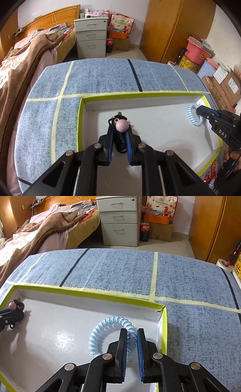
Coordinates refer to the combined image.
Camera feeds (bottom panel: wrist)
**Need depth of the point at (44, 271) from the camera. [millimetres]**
Around 240 mm.

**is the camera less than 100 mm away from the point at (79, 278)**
no

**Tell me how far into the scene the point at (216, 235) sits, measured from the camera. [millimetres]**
It's roughly 568 mm from the lens.

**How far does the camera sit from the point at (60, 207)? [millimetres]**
It's about 1183 mm away.

